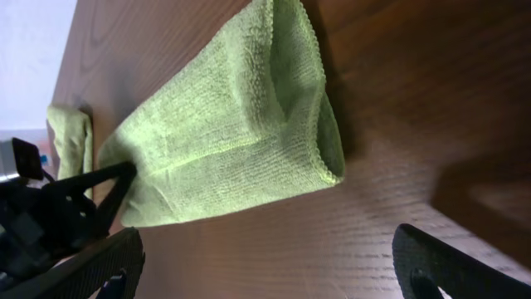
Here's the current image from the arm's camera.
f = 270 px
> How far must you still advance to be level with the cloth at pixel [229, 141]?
84 millimeters
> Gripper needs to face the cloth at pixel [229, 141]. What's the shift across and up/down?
left: 22 millimeters and up: 5 millimeters
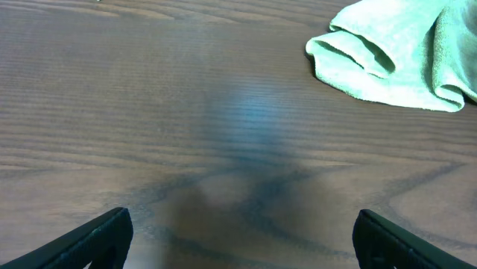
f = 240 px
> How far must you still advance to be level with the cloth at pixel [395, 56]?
192 millimeters
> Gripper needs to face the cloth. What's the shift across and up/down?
right: 163 millimeters and up: 35 millimeters
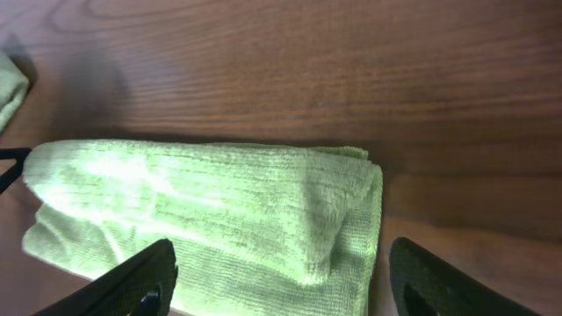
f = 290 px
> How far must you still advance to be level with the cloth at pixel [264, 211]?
65 millimeters
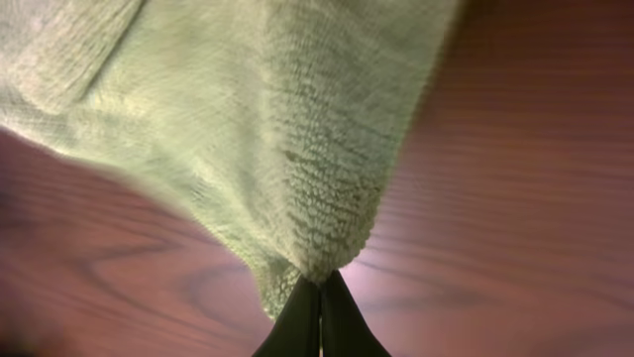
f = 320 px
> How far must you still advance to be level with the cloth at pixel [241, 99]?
94 millimeters
